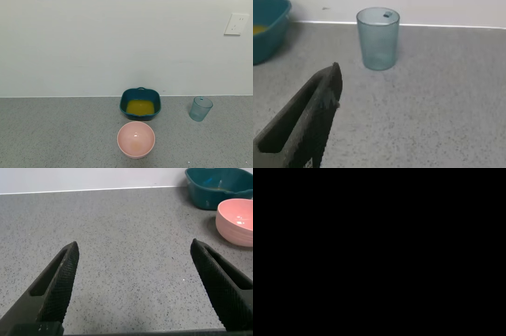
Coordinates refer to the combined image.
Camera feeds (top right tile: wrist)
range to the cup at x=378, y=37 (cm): 48.9
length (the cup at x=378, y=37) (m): 0.130
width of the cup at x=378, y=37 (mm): 74
